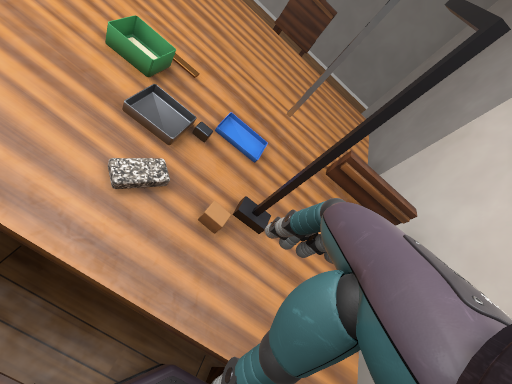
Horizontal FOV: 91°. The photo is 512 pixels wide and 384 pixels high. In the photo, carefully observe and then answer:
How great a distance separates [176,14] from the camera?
1082 mm

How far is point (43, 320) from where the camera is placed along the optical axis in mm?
935

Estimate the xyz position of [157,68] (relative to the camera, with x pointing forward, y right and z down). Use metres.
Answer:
(0.818, -0.319, -0.400)

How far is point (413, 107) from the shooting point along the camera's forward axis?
2.265 meters

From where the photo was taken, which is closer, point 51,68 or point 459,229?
point 51,68

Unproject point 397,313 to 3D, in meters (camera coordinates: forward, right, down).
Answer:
(0.070, 0.039, 0.034)

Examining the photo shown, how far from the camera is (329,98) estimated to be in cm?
158.7

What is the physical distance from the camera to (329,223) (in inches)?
4.73

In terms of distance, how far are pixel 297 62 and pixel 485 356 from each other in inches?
69.24

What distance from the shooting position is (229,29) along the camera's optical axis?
4.220 ft

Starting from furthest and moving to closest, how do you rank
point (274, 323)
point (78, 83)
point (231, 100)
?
1. point (231, 100)
2. point (78, 83)
3. point (274, 323)

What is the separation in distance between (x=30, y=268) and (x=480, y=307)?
1339 millimetres

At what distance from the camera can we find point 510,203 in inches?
40.09

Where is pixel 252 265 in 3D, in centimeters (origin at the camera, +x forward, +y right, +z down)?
(69.0, -1.0, 20.1)

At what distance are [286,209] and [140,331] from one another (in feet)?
2.726

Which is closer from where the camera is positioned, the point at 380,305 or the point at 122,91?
the point at 380,305

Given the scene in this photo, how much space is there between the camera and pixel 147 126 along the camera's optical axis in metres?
0.703

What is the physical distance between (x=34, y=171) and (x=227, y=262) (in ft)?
1.510

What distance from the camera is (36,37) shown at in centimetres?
66.1

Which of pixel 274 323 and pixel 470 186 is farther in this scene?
pixel 470 186

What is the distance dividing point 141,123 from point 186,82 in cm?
29.3

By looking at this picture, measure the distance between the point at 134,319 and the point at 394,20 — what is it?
4.503 metres

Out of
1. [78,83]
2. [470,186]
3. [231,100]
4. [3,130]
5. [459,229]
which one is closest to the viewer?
[3,130]
